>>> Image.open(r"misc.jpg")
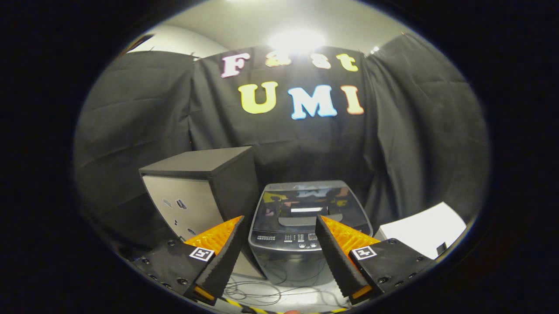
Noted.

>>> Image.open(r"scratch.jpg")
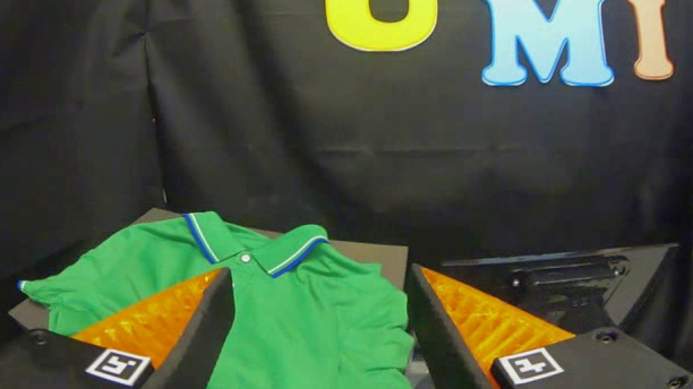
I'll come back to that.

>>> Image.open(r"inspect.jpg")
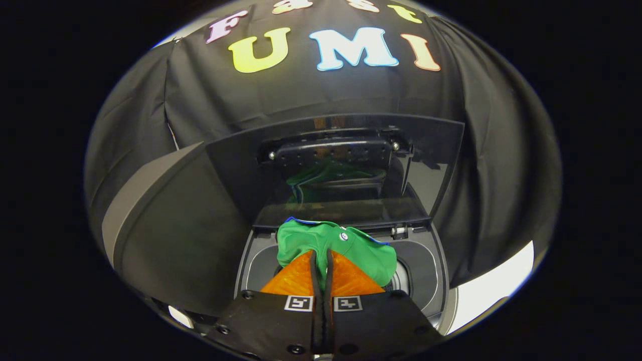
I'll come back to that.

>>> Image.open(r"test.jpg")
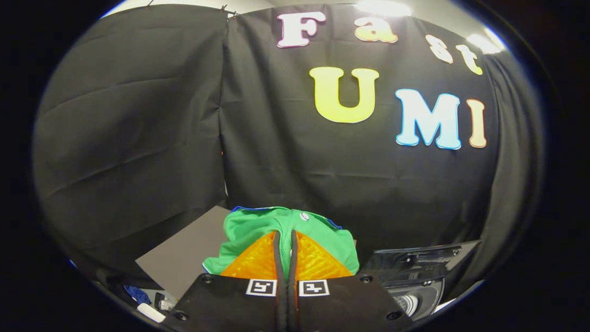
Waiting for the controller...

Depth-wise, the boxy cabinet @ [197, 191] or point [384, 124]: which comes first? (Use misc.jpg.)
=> the boxy cabinet @ [197, 191]
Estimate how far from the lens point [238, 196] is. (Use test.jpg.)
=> 0.960 meters
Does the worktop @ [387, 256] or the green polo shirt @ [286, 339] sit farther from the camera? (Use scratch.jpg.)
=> the worktop
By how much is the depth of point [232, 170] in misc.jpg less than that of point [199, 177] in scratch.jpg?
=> 0.609 meters
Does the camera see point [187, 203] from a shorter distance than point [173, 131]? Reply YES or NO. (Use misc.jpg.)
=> YES
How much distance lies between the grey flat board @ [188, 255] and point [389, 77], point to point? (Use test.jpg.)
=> 1.039 meters
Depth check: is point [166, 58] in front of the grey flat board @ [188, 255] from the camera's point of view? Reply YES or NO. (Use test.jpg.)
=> NO
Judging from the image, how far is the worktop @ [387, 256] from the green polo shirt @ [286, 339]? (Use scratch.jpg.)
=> 0.182 meters
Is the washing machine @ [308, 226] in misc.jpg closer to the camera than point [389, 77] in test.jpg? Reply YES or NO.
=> YES
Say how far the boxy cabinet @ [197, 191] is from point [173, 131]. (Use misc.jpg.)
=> 0.957 meters
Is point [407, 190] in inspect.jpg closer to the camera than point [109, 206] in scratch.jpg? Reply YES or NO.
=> YES
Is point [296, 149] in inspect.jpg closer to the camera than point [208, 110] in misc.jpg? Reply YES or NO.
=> YES
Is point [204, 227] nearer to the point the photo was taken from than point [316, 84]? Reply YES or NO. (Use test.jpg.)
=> YES
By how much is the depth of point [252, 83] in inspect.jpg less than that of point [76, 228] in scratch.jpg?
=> 0.192 meters
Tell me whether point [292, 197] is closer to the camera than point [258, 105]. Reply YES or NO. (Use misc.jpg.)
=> YES
